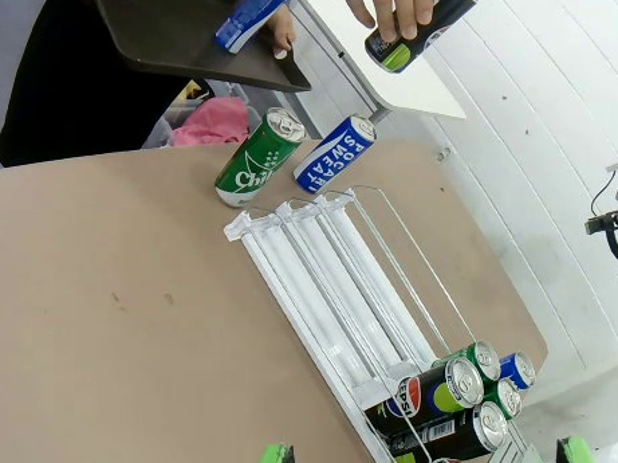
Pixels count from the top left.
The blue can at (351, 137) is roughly 1.9 inches across.
